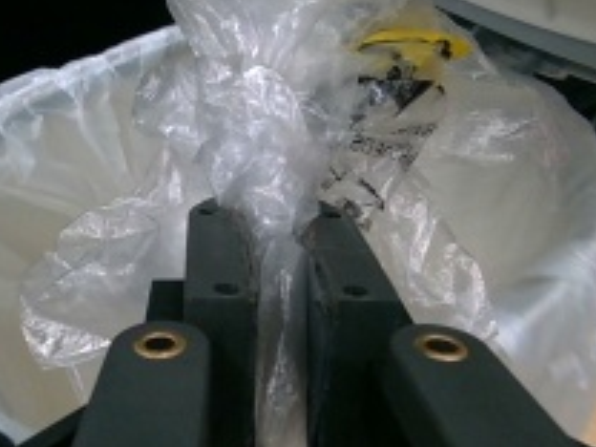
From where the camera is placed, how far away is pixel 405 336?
75 millimetres

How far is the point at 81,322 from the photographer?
0.11 metres

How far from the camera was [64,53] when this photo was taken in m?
1.23

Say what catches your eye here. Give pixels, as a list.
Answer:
- bag (239, 101)

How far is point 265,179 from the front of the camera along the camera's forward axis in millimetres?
112

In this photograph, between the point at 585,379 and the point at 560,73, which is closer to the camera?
the point at 585,379

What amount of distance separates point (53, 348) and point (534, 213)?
16.1cm

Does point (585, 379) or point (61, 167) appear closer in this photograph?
point (585, 379)

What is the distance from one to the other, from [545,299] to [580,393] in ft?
0.12

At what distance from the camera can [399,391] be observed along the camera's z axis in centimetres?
7.0

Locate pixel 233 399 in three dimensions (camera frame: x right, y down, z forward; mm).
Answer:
(-9, 23, 81)

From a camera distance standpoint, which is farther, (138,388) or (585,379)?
(585,379)

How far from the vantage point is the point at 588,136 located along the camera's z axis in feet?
0.65

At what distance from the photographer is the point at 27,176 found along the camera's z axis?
0.728ft

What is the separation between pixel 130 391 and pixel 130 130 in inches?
8.10

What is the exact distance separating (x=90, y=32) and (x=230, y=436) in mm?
1297

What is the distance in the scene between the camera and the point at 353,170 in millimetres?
124

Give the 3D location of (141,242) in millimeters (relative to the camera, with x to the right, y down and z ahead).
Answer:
(-32, 4, 124)
